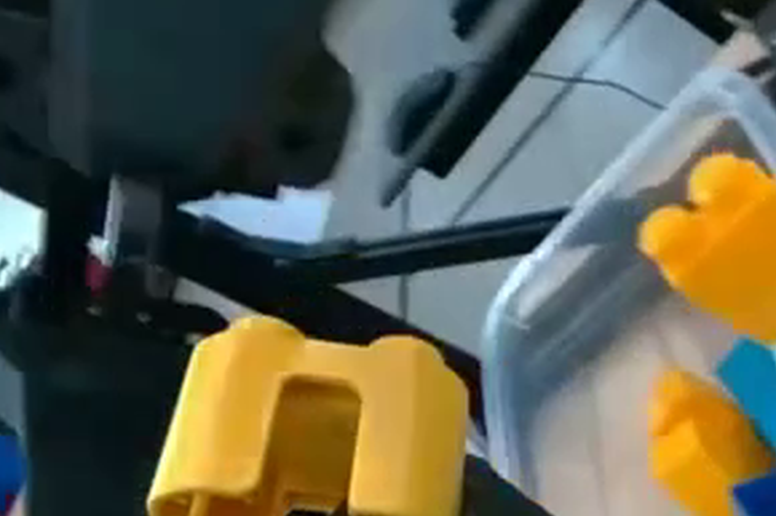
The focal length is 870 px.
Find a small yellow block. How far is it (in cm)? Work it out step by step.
Pixel: (707, 447)
Edge pixels: (676, 499), (750, 426)
Size in pixels = √((750 - 676)² + (499 - 426)²) = 104 px
Real size ≈ 5.4 cm
Distance = focal length × real size / size in pixels = 870 × 5.4 / 104 = 45.2 cm
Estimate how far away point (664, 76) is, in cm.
232.5
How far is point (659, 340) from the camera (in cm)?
58.9
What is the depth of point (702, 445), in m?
0.42
